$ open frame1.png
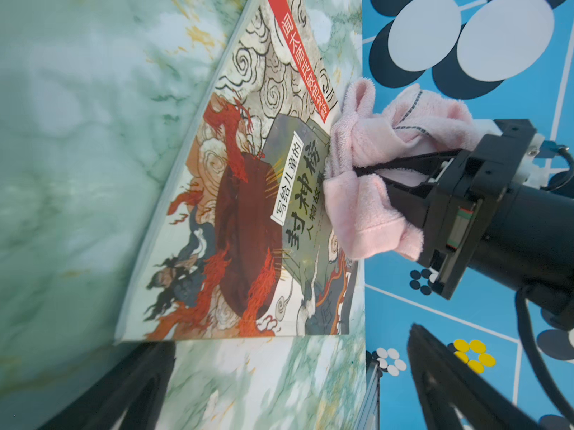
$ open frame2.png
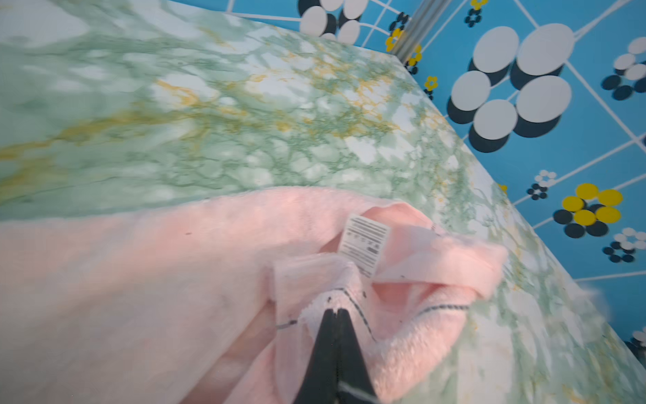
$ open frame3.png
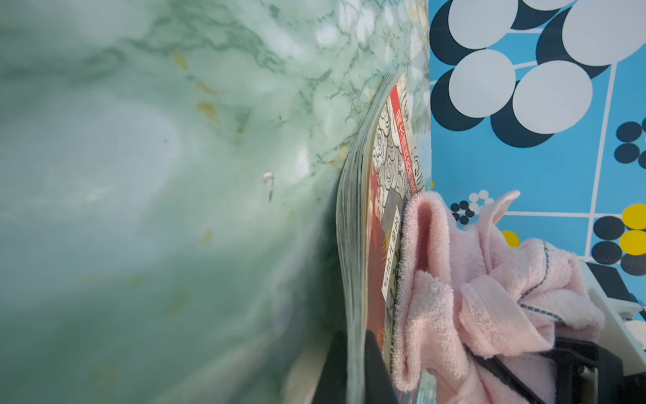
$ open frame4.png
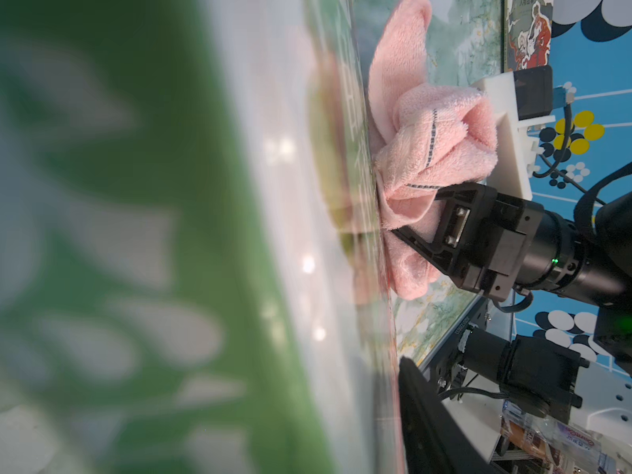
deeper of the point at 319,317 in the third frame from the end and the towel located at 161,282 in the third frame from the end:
the towel located at 161,282 in the third frame from the end
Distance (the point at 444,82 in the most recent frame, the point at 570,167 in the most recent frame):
41.6 cm
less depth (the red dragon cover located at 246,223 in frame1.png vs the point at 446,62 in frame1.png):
the red dragon cover located at 246,223 in frame1.png
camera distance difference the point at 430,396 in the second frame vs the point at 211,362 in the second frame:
4.9 cm
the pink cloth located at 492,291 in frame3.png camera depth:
15.9 cm
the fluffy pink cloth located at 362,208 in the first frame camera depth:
15.7 cm
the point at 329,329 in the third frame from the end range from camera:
8.2 cm
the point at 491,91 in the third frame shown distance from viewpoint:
33.2 cm
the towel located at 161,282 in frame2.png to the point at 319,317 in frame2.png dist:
8.9 cm
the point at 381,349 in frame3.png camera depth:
13.4 cm
